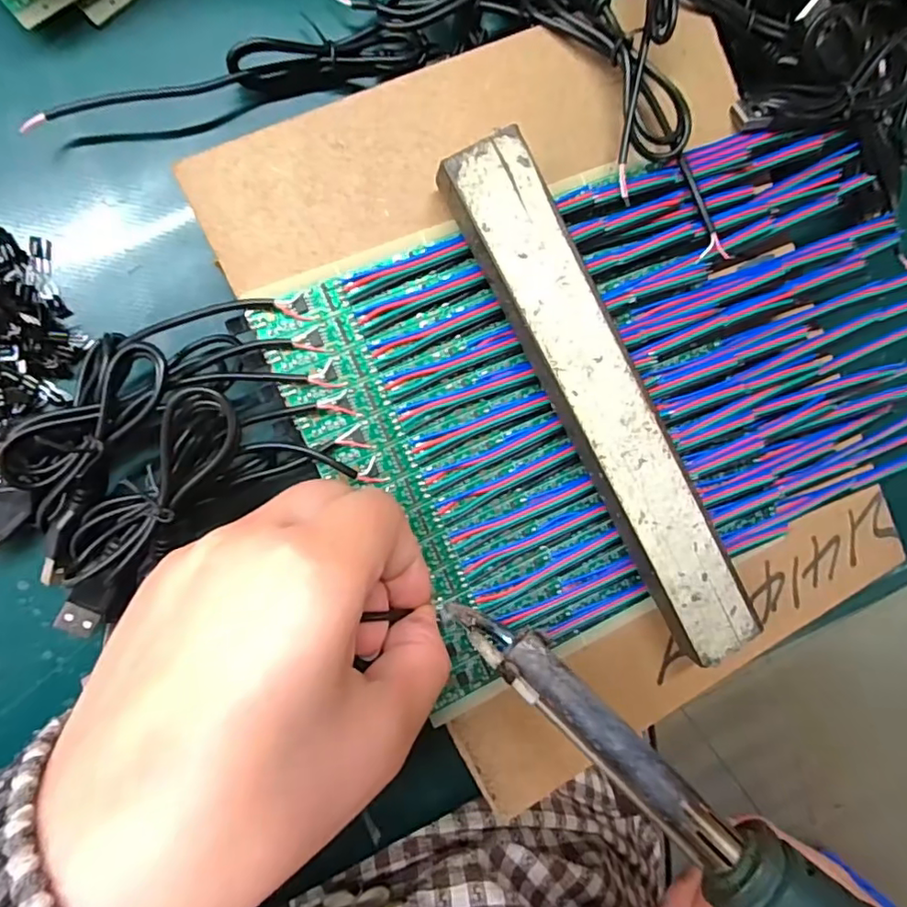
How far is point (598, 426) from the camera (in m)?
0.192
